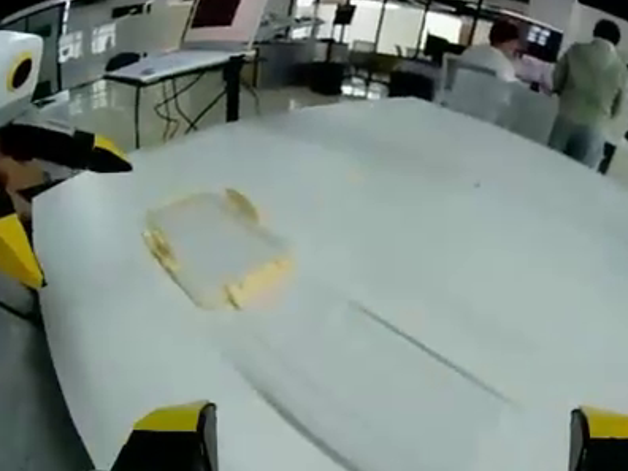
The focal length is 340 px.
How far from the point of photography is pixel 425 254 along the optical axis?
0.336 m

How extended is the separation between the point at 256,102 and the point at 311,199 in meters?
4.164

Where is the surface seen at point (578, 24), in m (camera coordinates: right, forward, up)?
(3.327, 2.841, 3.085)

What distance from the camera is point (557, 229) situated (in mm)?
407

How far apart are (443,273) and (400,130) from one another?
0.511m

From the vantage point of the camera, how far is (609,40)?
142.3 cm

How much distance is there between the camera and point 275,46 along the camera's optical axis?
4.463 m

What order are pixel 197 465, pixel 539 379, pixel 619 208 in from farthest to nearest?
pixel 619 208
pixel 539 379
pixel 197 465

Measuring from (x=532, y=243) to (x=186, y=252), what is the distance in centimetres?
41.0

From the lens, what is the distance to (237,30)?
0.654m

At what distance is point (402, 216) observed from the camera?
39.9 centimetres

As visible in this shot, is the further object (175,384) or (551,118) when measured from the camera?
(551,118)

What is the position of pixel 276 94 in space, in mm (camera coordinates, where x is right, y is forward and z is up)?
(-613, 4576, 2036)

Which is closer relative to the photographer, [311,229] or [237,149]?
[311,229]

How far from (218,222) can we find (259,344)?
6.91 inches

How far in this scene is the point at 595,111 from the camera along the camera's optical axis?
1639 millimetres

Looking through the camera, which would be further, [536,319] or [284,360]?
[536,319]

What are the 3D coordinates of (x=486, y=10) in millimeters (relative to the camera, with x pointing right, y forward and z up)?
(2118, 3411, 3201)

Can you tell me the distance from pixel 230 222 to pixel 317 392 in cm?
22.2

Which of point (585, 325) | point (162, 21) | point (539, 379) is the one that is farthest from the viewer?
point (162, 21)

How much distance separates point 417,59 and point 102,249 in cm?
464.9

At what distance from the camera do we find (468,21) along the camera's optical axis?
3.609 meters

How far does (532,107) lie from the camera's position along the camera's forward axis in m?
1.145
